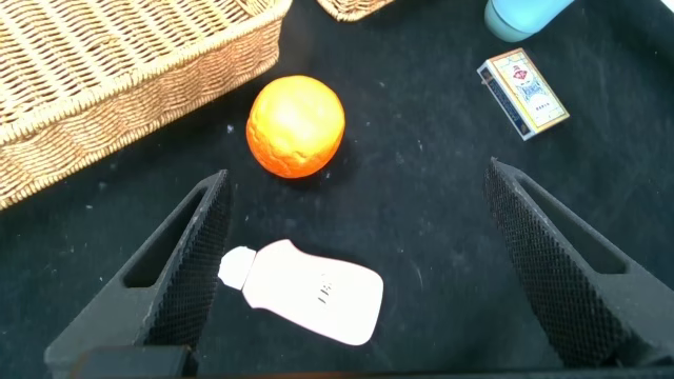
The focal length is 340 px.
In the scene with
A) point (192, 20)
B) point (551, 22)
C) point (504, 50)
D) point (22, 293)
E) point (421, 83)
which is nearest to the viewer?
point (22, 293)

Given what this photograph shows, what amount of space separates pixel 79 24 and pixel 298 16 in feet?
0.62

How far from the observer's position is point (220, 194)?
0.10m

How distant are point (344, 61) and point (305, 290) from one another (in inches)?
8.97

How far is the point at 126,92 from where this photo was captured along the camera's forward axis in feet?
0.70

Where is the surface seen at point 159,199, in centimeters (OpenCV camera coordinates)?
(-12.7, 0.8, 25.1)

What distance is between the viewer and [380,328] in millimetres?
262

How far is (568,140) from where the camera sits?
0.39 meters

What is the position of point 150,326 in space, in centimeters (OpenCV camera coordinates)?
(-3.4, 2.6, 6.3)

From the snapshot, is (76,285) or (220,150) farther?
(220,150)

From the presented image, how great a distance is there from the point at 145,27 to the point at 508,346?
1.342 ft

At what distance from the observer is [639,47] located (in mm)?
491

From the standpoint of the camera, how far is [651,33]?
512mm

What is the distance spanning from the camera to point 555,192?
1.175ft

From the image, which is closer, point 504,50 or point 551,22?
point 504,50

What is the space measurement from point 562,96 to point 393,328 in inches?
14.01

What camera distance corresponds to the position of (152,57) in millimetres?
279

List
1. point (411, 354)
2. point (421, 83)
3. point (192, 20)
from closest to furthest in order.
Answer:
1. point (411, 354)
2. point (192, 20)
3. point (421, 83)

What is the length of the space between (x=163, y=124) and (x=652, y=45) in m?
0.67

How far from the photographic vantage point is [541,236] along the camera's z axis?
3.51 inches

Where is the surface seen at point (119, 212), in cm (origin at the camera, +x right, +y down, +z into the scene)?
(-15.0, 1.7, 24.1)

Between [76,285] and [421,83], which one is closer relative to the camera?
[76,285]

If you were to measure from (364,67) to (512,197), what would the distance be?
0.899ft
